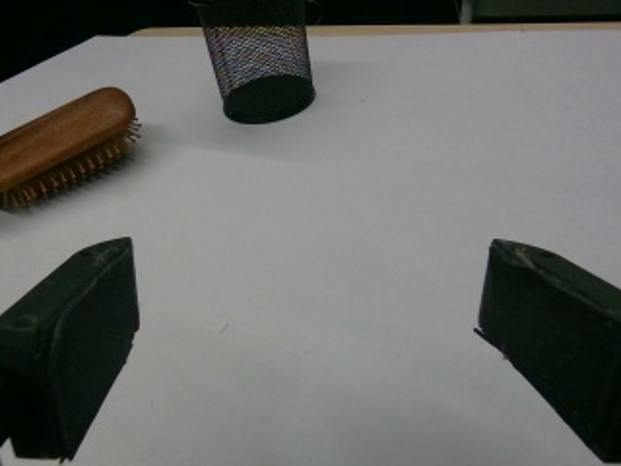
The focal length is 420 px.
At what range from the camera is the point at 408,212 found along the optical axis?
245mm

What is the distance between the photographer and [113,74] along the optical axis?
49.0 cm

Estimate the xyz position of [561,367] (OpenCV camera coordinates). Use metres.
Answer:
(0.044, 0.024, 0.078)

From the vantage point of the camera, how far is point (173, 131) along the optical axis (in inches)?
14.14

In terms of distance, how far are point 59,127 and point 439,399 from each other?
29.6cm

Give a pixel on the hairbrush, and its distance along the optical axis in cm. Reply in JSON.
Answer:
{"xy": [47, 131], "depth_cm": 28.7}

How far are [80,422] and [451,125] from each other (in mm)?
298

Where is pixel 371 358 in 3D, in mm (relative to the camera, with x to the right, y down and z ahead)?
(25, 53, 181)

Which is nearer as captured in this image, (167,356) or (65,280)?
(65,280)

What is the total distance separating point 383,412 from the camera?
16.3 cm

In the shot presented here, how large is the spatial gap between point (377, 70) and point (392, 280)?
0.821 ft

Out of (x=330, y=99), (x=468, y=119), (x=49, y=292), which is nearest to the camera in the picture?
(x=49, y=292)

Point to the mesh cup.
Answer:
[257,59]

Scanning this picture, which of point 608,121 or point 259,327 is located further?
point 608,121

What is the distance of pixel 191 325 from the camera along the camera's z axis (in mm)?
203

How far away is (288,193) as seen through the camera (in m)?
0.273

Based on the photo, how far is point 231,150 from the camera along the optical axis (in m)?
0.322

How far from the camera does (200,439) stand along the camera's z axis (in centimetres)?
16.1

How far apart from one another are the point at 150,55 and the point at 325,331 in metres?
0.477
